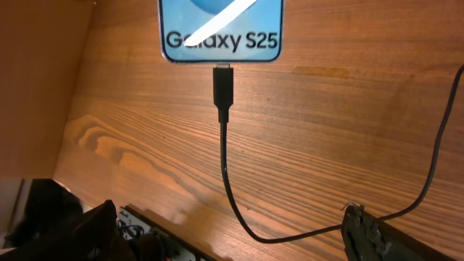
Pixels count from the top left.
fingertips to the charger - 75 millimetres
